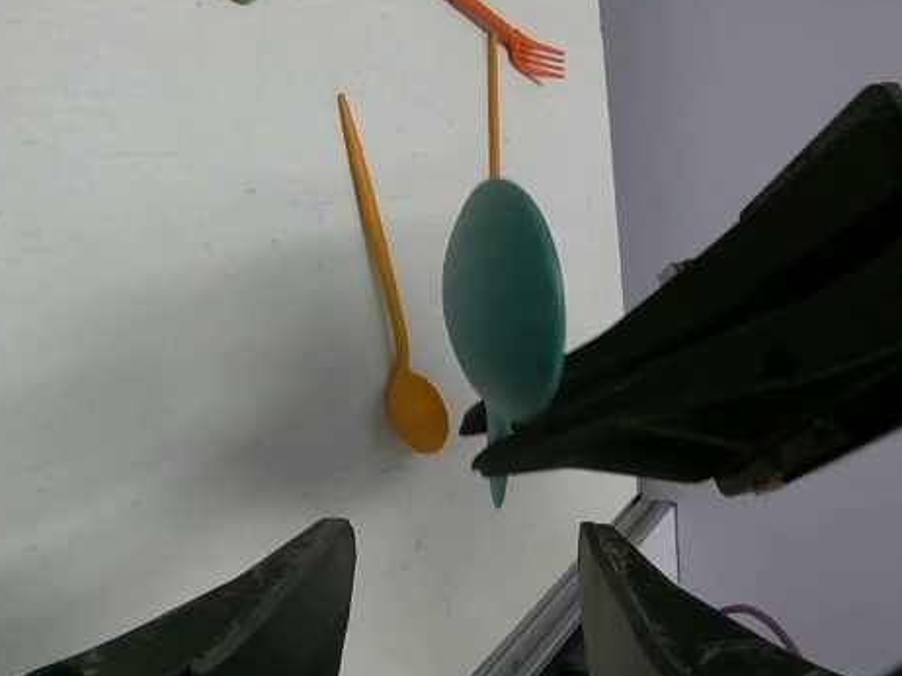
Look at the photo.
<question>how far do the fingers have to go forward to get to the orange handle at (477, 6)</question>
<answer>38.4 cm</answer>
<question>I want to know the distance between the gripper fingertips and the teal utensil at (502, 274).</question>
<answer>5.1 cm</answer>
